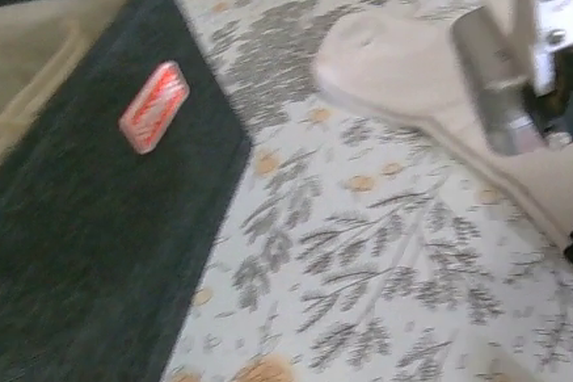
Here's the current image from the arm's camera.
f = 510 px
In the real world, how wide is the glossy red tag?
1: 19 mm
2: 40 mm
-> 1
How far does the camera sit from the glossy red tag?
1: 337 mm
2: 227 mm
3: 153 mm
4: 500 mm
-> 2
